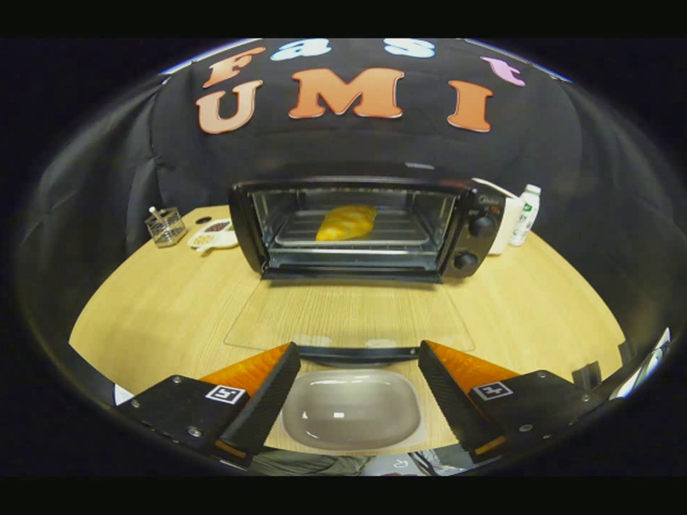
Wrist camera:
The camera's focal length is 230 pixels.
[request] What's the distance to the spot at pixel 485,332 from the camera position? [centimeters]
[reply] roughly 27.8 centimeters
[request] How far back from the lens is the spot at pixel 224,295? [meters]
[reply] roughly 0.354 meters
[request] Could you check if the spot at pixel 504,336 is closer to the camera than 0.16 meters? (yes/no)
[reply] no
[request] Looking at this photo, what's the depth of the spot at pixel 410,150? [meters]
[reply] roughly 0.714 meters
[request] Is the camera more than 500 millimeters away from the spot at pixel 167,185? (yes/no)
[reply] yes
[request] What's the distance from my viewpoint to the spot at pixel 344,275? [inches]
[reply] roughly 14.7 inches
